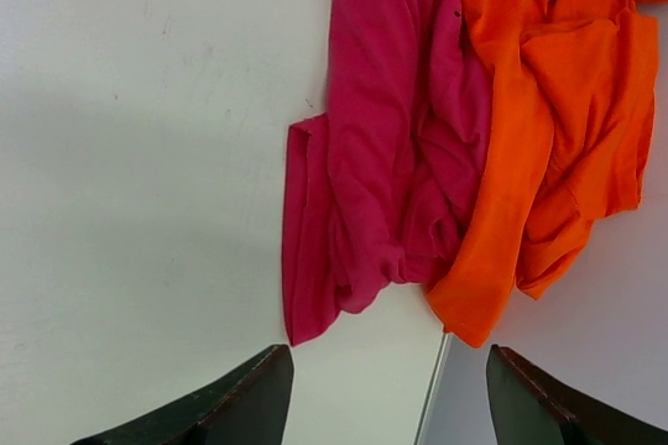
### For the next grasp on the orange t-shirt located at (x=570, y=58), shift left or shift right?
Easy: right.

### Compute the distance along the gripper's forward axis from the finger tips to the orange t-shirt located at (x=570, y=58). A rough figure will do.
Roughly 25cm.

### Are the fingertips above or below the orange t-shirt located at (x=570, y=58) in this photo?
In the photo, the fingertips are below the orange t-shirt located at (x=570, y=58).

